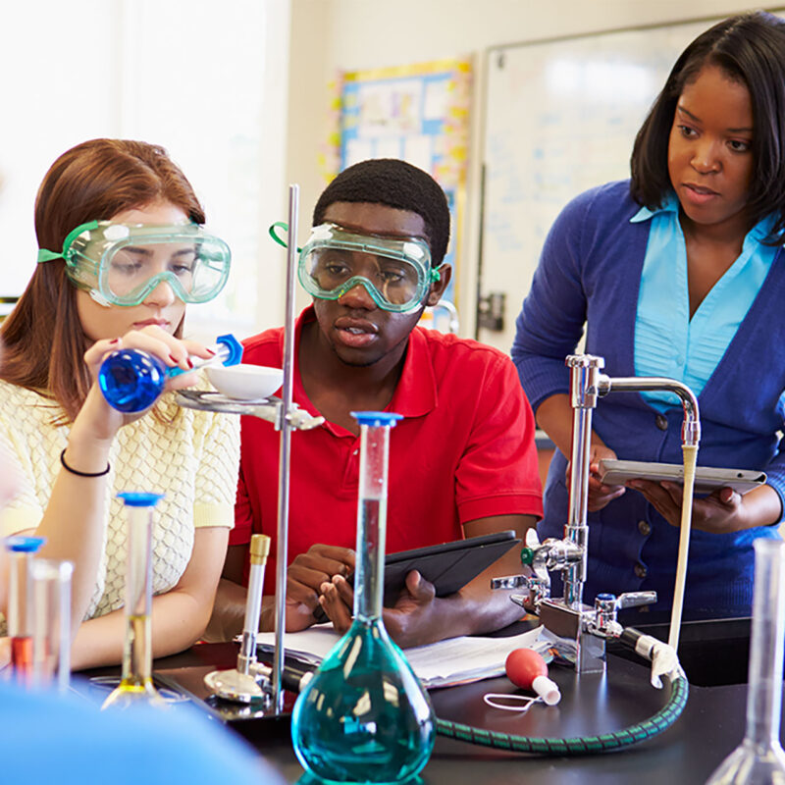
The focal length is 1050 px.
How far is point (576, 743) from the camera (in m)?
1.072
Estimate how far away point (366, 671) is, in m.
0.914
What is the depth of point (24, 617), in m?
0.674
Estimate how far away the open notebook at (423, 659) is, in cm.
135.4
